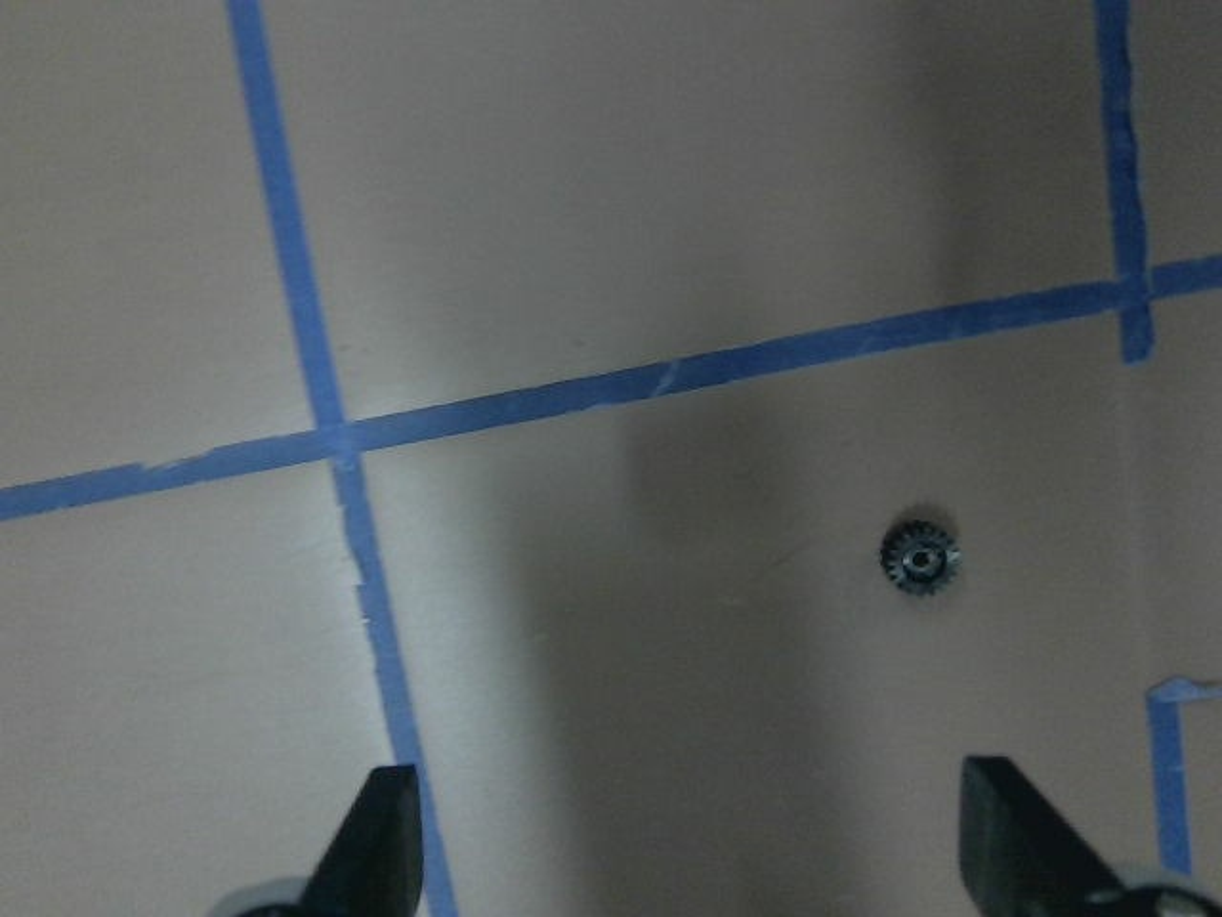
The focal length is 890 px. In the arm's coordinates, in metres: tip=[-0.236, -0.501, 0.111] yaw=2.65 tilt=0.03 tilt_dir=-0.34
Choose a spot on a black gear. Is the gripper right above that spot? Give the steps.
Black gear: at (919, 554)
Going straight down, the gripper lands at: (670, 597)
Error right in the image ≈ 0.078 m
Error up in the image ≈ 0.012 m
Image right, in the arm's axes = (cos(yaw), sin(yaw)) = (cos(2.65), sin(2.65)) = (-0.882, 0.472)
Image up, in the arm's axes = (-sin(yaw), cos(yaw)) = (-0.472, -0.882)
Move = error right · image right + error up · image up = 0.078 · (-0.882, 0.472) + 0.012 · (-0.472, -0.882) = (-0.074, 0.026) m
Goal = tip + move = (-0.236, -0.501) + (-0.074, 0.026) = (-0.310, -0.475) m
Length of the move = √((-0.074)² + 0.026²) = 0.078 m
Lined up (within 0.02 m)? 0.078 ≥ 0.02, so no
